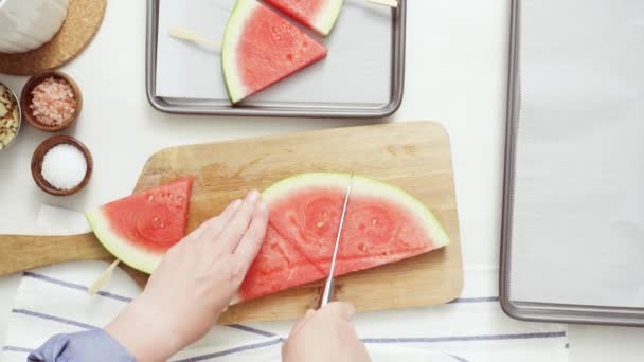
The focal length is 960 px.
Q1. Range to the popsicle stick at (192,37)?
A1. 1.068 meters.

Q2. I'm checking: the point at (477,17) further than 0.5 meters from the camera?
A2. Yes.

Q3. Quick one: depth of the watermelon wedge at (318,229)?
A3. 1.057 meters.

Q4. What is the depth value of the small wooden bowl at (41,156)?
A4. 1.059 meters.

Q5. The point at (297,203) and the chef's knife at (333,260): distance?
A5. 0.075 meters.

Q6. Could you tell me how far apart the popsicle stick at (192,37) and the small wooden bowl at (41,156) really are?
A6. 0.212 meters.

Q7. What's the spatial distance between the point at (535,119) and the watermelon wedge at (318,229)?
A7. 0.268 meters.

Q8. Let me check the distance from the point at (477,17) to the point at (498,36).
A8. 0.032 meters.

